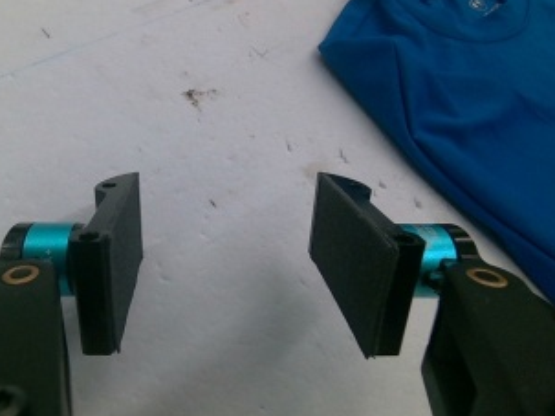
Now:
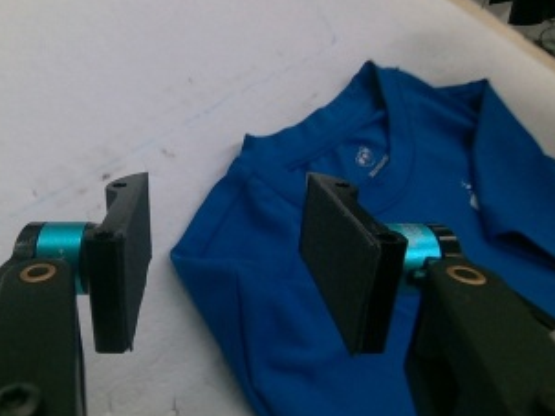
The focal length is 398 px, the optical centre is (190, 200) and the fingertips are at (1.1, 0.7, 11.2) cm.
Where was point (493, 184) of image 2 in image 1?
out of view
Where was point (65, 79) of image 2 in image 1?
out of view
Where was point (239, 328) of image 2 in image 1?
[395, 90]
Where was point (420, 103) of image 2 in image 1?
out of view
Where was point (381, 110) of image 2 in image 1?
out of view
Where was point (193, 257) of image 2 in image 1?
[345, 38]
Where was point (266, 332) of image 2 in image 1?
[418, 99]
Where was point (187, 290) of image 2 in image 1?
[335, 76]
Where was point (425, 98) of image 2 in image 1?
out of view
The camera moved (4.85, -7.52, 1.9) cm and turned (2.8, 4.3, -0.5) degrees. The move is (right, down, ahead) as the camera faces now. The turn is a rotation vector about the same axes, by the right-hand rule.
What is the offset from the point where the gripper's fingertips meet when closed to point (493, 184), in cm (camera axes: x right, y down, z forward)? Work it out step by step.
Match in image 1: out of view, so can't triangulate
Depth ≈ 23.2 cm
Right of the camera ≈ 17.9 cm
Down from the camera ≈ -0.9 cm
From the fingertips = (right, down, depth) − fingertips = (17.9, -0.9, 23.2) − (1.1, 0.7, 11.2) = (16.8, -1.6, 12.0) cm
Between the fingers? no
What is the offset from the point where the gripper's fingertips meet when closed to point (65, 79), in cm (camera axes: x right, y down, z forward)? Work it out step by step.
Match in image 1: out of view, so can't triangulate
Depth ≈ 19.4 cm
Right of the camera = (x − centre x) × depth ÷ focal length = (65 − 190) × 19.4 ÷ 398 = -6.1 cm
Down from the camera = (y − centre y) × depth ÷ focal length = (79 − 200) × 19.4 ÷ 398 = -5.9 cm
From the fingertips = (right, down, depth) − fingertips = (-6.1, -5.9, 19.4) − (1.1, 0.7, 11.2) = (-7.2, -6.6, 8.2) cm
Between the fingers? no
